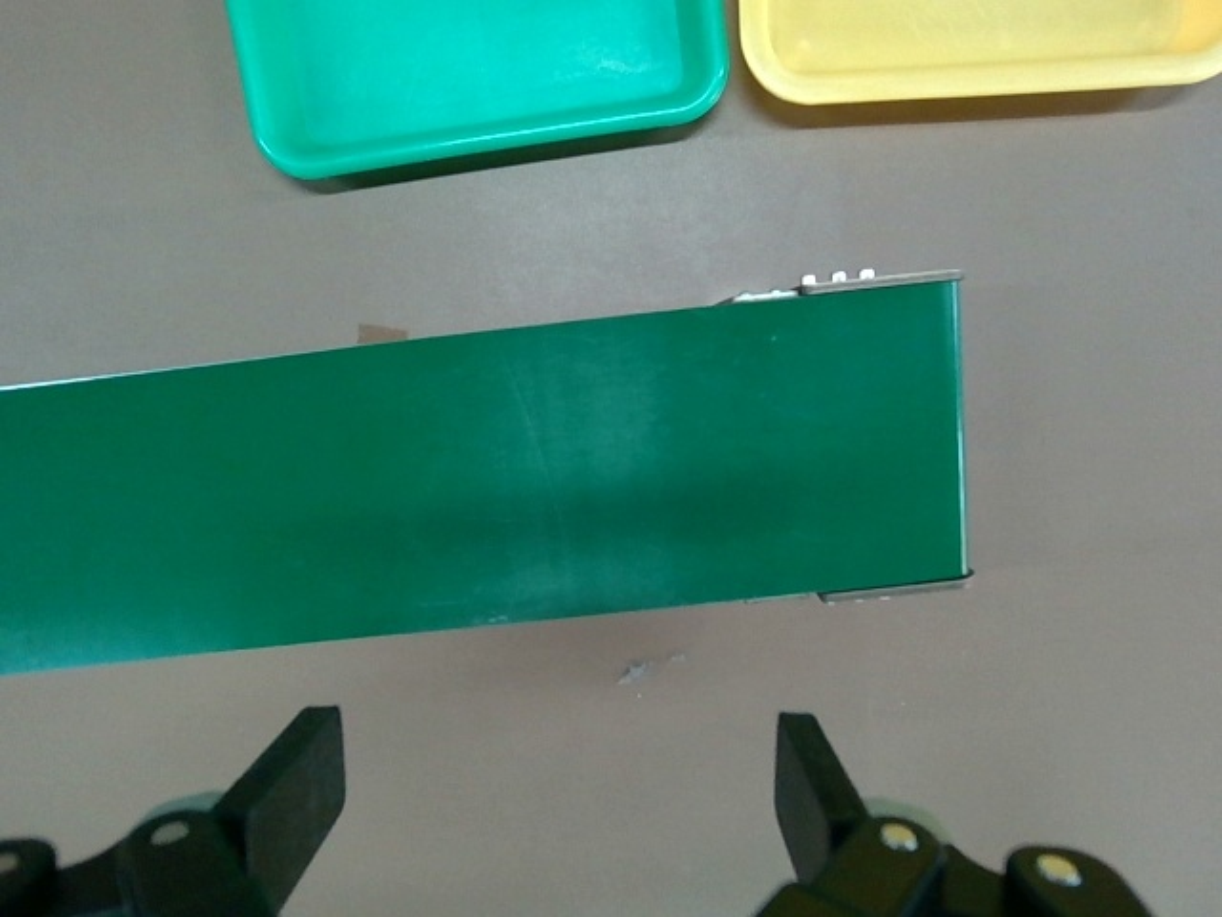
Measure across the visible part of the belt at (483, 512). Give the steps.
True span ≈ 14.6 cm
Opposite edges: (466, 335), (494, 624)
Span in the image = sqrt((494 - 466)^2 + (624 - 335)^2) = 290 px
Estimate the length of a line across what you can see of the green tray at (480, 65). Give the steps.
True span ≈ 25.0 cm
Opposite edges: (243, 90), (722, 90)
Span in the image = 722 - 243 = 479 px
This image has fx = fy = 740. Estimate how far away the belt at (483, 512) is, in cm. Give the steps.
Depth = focal length * true span / span in the image = 740 * 14.6 / 290 = 37.3 cm
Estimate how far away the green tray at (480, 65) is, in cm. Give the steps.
Depth = focal length * true span / span in the image = 740 * 25.0 / 479 = 38.6 cm
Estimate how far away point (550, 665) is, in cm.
46.1
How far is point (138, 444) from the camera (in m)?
0.37
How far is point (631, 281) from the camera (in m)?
0.42
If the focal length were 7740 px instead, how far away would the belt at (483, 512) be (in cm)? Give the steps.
Depth = focal length * true span / span in the image = 7740 * 14.6 / 290 = 389.7 cm
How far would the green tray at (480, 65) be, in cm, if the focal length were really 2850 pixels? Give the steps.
Depth = focal length * true span / span in the image = 2850 * 25.0 / 479 = 148.7 cm
